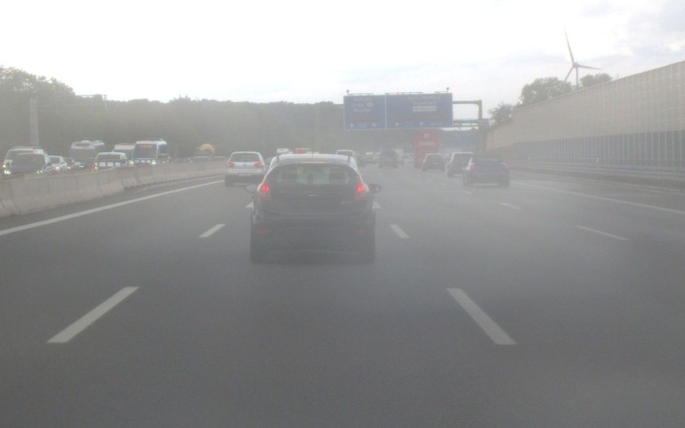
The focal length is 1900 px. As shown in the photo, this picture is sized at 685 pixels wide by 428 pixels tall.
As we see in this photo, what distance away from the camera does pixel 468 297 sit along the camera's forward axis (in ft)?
63.6

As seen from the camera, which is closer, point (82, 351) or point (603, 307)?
point (82, 351)

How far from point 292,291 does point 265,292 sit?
10.8 inches

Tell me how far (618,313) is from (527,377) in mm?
5026

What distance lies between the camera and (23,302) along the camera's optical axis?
18289 millimetres

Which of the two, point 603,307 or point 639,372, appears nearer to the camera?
point 639,372

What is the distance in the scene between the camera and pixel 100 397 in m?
11.6

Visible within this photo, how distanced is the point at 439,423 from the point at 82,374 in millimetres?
3025

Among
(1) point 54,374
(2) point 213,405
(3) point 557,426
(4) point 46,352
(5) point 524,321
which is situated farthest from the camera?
(5) point 524,321

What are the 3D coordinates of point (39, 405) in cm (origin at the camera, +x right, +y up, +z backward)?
(-178, -112, -1118)

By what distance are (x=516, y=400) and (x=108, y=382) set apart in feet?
8.62

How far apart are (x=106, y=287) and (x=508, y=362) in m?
7.49

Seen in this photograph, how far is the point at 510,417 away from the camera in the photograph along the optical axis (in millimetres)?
10746

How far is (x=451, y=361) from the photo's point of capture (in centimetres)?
1359

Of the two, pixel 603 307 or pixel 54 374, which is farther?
pixel 603 307

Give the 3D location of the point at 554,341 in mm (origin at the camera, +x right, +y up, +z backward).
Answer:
(1672, -997, -15069)

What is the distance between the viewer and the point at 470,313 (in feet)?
57.1

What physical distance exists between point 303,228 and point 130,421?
12.9 meters

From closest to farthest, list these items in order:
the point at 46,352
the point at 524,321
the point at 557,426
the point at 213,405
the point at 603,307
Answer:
1. the point at 557,426
2. the point at 213,405
3. the point at 46,352
4. the point at 524,321
5. the point at 603,307

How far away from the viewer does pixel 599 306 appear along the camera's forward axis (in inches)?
733

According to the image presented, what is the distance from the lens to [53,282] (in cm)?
2104

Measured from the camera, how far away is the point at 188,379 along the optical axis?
484 inches

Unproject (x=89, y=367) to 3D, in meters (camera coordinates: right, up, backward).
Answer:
(-1.74, -1.05, -13.06)
